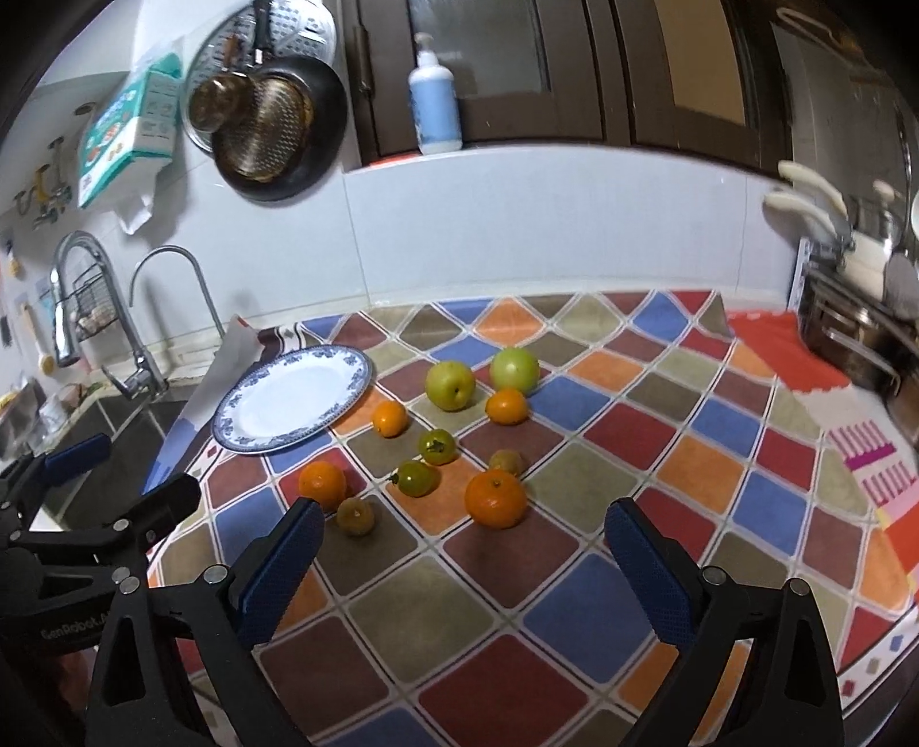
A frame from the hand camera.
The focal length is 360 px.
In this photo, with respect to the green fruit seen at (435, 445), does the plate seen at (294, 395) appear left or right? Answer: left
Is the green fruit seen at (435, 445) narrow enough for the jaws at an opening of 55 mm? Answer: Yep.
